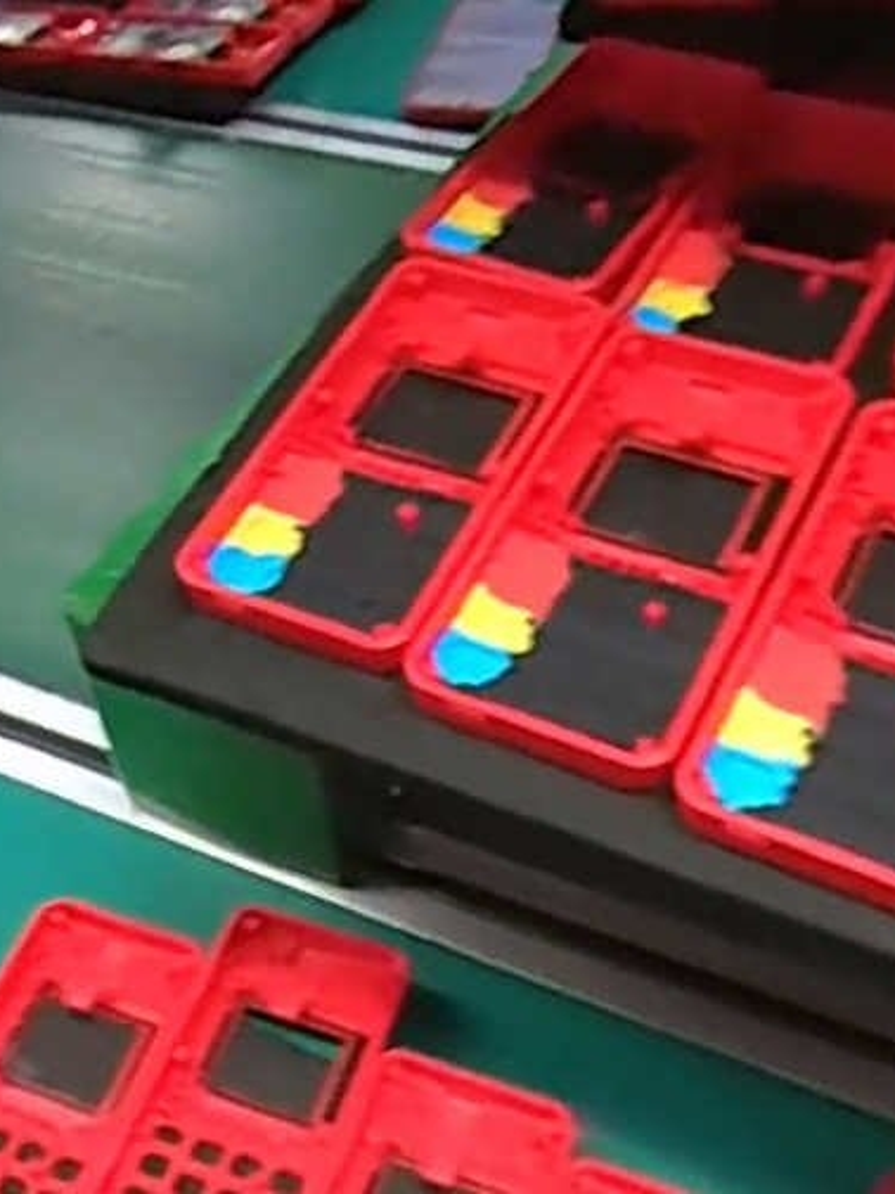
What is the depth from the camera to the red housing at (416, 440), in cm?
39.6
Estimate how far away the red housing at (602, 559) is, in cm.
36.6
